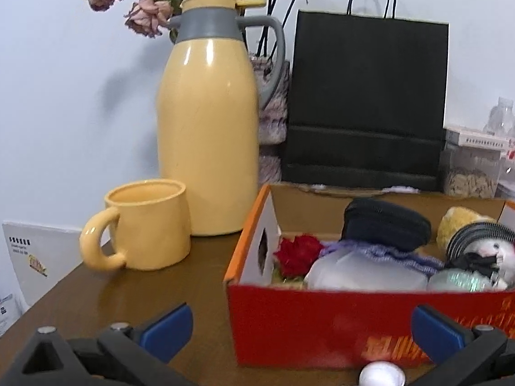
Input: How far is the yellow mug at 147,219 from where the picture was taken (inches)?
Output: Close to 12.3in.
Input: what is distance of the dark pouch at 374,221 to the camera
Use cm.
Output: Maybe 25.2cm.
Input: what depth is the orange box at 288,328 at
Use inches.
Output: Estimated at 7.9in.
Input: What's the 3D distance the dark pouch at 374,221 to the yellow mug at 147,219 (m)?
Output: Around 0.217m, point to point.
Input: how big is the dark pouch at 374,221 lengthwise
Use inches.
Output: 2.8in end to end.
